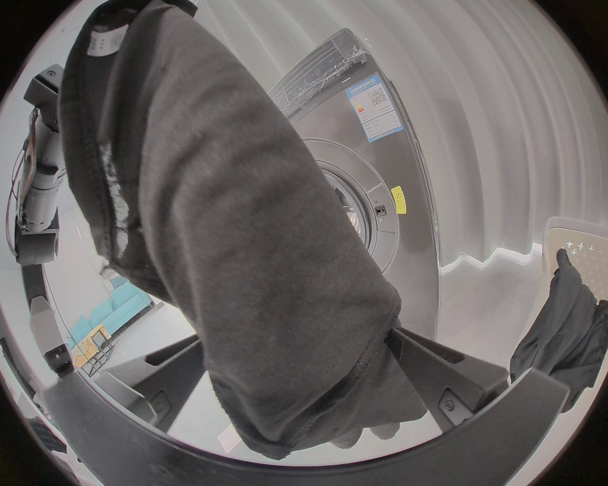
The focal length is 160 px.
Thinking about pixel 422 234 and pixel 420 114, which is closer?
pixel 422 234

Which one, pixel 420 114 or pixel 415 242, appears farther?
pixel 420 114

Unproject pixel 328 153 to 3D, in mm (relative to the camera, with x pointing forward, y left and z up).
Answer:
(324, -51, 191)

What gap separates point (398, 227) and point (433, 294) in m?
0.195

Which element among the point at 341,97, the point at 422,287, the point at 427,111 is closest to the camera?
the point at 341,97

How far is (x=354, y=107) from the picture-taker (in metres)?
0.237

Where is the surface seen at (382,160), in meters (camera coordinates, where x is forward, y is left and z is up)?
(0.265, -0.141, 0.150)

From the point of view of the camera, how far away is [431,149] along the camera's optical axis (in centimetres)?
46.8

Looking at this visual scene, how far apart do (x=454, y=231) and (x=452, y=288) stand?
0.250 metres

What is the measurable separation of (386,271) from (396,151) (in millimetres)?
271

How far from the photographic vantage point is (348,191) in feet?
1.132

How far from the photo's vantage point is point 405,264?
0.336 meters

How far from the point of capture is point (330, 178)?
1.147 feet

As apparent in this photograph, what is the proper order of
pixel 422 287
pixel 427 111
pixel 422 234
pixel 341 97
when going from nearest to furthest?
pixel 341 97, pixel 422 234, pixel 422 287, pixel 427 111

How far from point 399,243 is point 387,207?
84mm

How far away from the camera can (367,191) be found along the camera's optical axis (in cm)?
32.0

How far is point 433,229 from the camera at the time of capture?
26.6 cm

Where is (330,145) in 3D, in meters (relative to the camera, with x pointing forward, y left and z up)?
(0.308, -0.054, 0.203)

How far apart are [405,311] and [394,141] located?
16.56 inches

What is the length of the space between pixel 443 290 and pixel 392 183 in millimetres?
580

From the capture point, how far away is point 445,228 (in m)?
0.560

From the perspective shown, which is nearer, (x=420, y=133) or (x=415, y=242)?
(x=415, y=242)

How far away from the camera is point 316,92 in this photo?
0.825 ft
